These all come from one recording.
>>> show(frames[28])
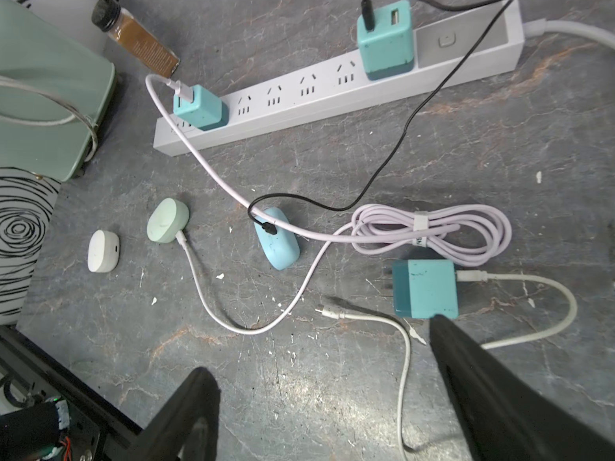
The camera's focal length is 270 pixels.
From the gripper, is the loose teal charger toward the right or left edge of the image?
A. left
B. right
B
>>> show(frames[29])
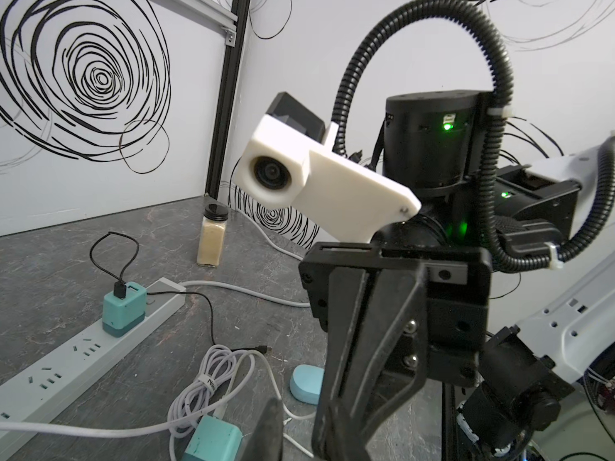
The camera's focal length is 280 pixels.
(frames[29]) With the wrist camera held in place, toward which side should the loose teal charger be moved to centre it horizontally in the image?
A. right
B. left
A
